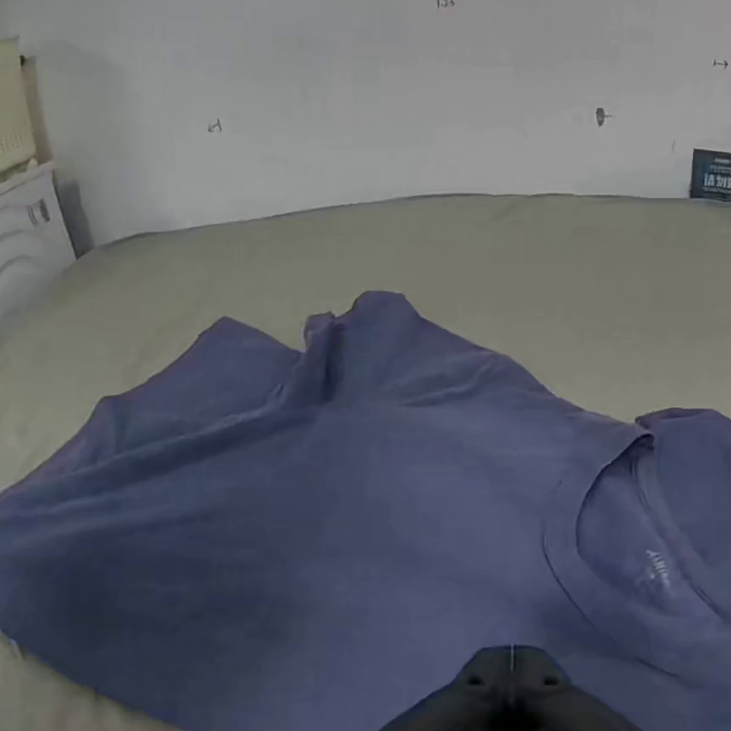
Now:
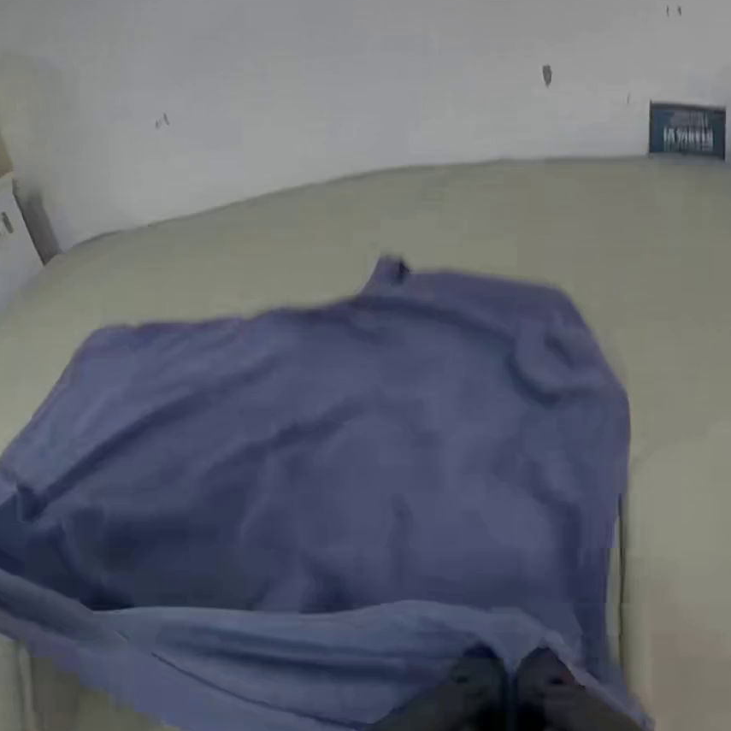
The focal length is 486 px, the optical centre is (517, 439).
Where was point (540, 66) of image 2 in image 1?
[593, 107]
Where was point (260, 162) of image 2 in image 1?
[313, 177]
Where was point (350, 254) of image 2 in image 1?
[433, 265]
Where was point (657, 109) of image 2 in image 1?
[699, 154]
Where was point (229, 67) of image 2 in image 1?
[291, 80]
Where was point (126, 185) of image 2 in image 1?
[171, 187]
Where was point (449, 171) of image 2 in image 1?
[505, 200]
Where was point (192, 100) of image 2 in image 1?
[250, 108]
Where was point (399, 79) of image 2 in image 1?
[459, 108]
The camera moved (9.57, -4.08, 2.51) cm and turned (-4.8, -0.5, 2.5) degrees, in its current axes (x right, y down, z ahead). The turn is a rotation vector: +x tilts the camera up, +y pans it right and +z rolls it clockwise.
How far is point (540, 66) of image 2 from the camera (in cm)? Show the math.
In image 1: (593, 107)
Lens distortion: too large to triangulate
Depth by eye: about 82.5 cm
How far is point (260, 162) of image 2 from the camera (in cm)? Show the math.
In image 1: (313, 177)
Lens distortion: too large to triangulate
Depth by eye: about 95.9 cm
